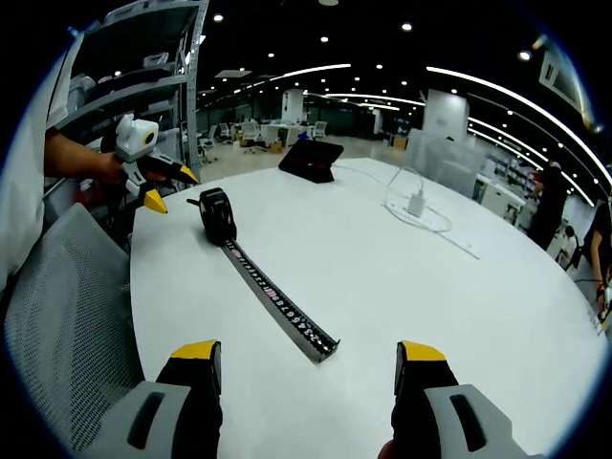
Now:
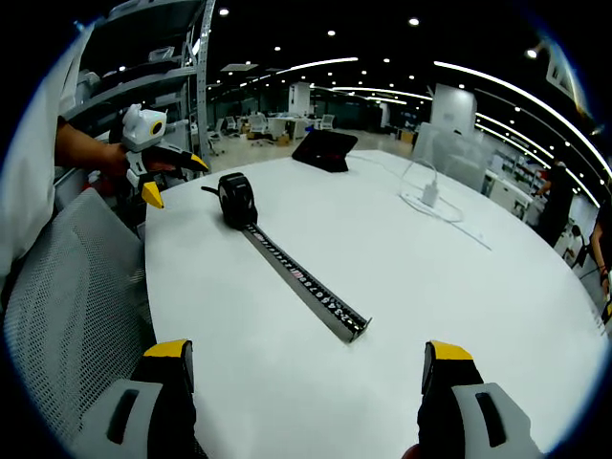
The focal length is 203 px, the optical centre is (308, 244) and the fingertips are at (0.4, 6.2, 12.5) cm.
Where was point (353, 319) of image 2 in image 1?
[322, 339]
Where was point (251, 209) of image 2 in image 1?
[231, 225]
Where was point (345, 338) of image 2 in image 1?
[314, 359]
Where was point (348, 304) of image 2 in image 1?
[318, 325]
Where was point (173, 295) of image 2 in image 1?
[155, 310]
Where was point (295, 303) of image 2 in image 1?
[268, 321]
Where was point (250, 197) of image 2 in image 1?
[228, 213]
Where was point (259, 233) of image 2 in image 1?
[237, 250]
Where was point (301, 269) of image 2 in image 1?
[275, 287]
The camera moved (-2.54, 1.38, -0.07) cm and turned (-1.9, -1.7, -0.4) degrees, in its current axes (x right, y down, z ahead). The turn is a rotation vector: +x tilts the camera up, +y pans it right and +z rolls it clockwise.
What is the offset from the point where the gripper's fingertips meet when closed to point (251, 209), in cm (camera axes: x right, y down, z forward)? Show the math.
Same point in image 1: (231, 225)
Lens distortion: too large to triangulate
Depth by eye ≈ 31.7 cm
Right of the camera ≈ -9.2 cm
Down from the camera ≈ -5.6 cm
From the fingertips = (right, down, depth) - fingertips = (-9.2, -5.6, 31.7) - (0.4, 6.2, 12.5) = (-9.6, -11.8, 19.2) cm
If I closed now, would that point be between the fingertips? no
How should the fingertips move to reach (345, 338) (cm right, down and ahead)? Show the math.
Same point in image 1: (314, 359)
Lens distortion: too large to triangulate
Depth by eye ≈ 18.4 cm
Right of the camera ≈ 3.7 cm
Down from the camera ≈ 9.4 cm
From the fingertips = (right, down, depth) - fingertips = (3.7, 9.4, 18.4) - (0.4, 6.2, 12.5) = (3.3, 3.2, 5.9) cm
If I closed now, would that point be between the fingertips? no
